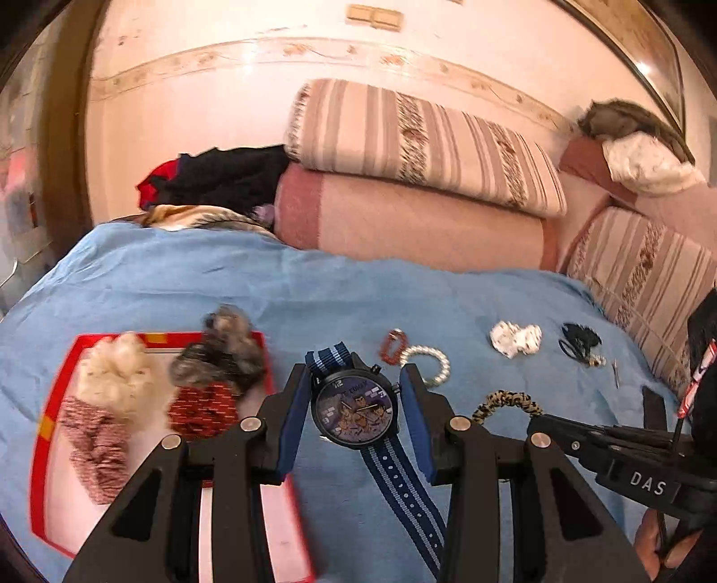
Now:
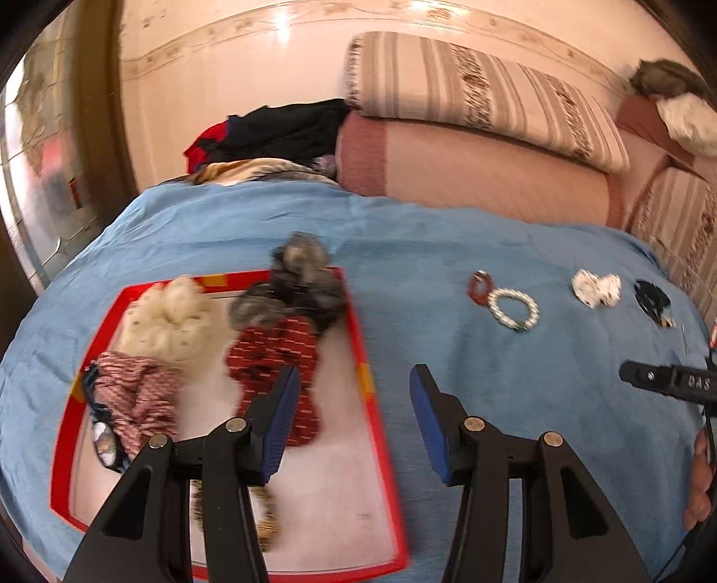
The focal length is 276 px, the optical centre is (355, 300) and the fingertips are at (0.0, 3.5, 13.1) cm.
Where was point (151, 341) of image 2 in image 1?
[104, 393]
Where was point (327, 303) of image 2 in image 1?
[248, 370]
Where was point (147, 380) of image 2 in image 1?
[103, 428]
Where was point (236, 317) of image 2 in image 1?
[174, 376]
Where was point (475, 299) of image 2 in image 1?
[385, 359]
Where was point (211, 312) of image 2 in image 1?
[153, 369]
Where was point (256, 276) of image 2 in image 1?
[191, 337]
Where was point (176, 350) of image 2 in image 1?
[125, 402]
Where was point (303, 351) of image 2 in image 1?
[227, 412]
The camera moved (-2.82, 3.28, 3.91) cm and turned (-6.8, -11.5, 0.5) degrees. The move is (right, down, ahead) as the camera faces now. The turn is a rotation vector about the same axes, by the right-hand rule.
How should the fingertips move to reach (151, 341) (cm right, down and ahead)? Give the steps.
Same point in image 1: (104, 393)
Lens distortion: too large to triangulate
Depth by eye ≈ 17.5 cm
Right of the camera ≈ -16.4 cm
Down from the camera ≈ 3.2 cm
From the fingertips = (right, down, depth) − fingertips = (-16.4, 3.2, 17.5) − (0.0, 3.5, 13.1) = (-16.4, -0.3, 4.4) cm
Between the fingers? no
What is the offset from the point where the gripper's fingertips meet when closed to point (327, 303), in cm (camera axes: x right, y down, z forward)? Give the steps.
Same point in image 1: (248, 370)
Lens distortion: too large to triangulate
Depth by eye ≈ 21.8 cm
Right of the camera = (x − centre x) × depth / focal length = (327 − 355) × 21.8 / 276 = -2.2 cm
Down from the camera = (y − centre y) × depth / focal length = (303 − 300) × 21.8 / 276 = 0.2 cm
From the fingertips = (right, down, depth) − fingertips = (-2.2, 0.2, 21.8) − (0.0, 3.5, 13.1) = (-2.2, -3.3, 8.7) cm
Between the fingers? no
